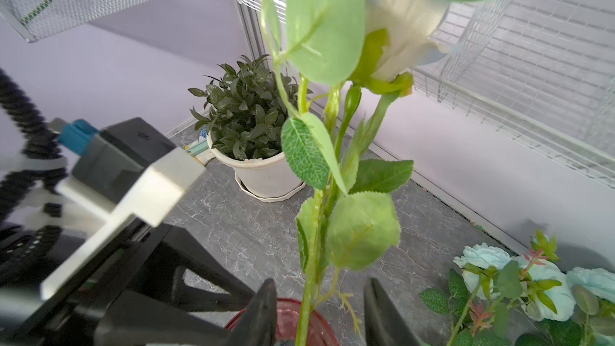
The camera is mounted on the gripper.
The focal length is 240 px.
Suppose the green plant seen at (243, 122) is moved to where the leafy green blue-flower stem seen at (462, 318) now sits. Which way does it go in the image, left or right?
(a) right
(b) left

a

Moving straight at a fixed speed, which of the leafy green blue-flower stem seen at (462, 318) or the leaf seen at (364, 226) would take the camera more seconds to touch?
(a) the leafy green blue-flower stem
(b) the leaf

a

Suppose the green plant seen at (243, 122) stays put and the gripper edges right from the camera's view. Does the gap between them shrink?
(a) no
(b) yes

a

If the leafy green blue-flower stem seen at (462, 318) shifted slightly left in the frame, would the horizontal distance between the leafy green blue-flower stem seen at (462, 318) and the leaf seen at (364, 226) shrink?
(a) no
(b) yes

b

